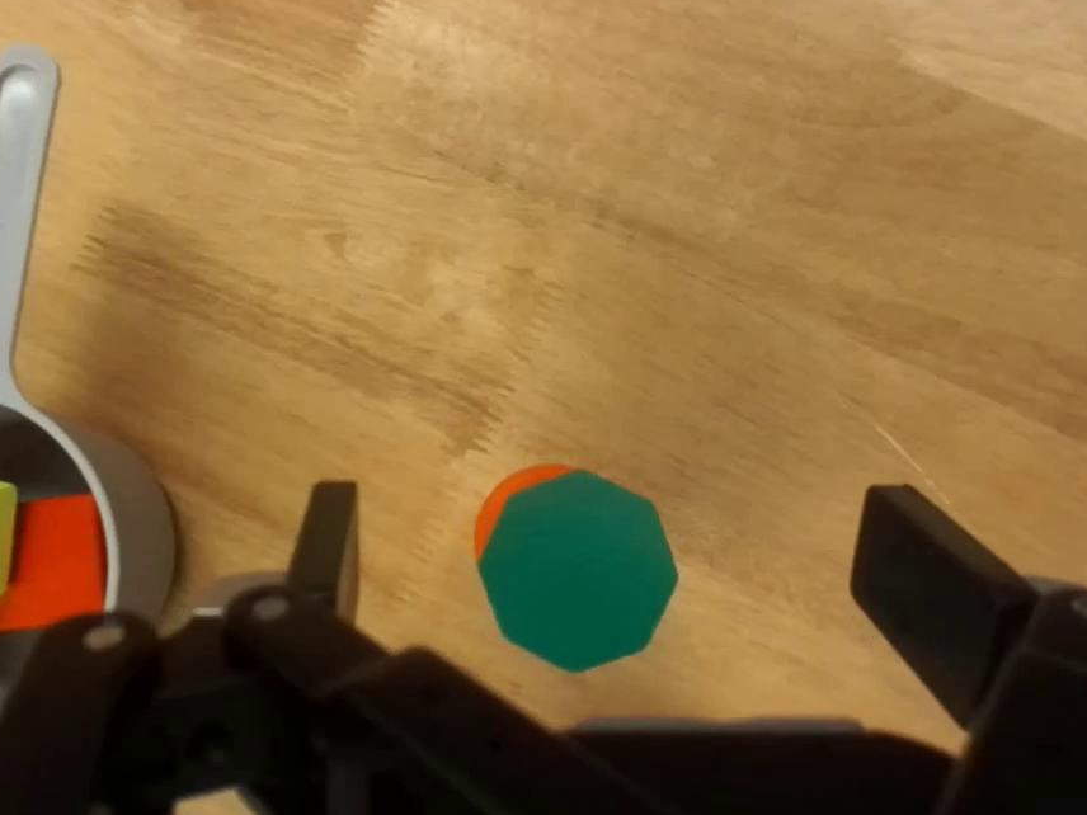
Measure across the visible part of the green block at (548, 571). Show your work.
Real size ≈ 3.7 cm
Edges: (485, 592), (666, 534)
Apparent size = sqrt((666 - 485)^2 + (592 - 534)^2) = 190 px
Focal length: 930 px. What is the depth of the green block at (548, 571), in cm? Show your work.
Distance = focal length * real size / apparent size = 930 * 3.7 / 190 = 18.1 cm
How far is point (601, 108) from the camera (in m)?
0.270
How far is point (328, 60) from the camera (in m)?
0.278
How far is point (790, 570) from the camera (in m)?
0.258
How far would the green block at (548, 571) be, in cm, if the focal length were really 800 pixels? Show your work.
Distance = focal length * real size / apparent size = 800 * 3.7 / 190 = 15.6 cm
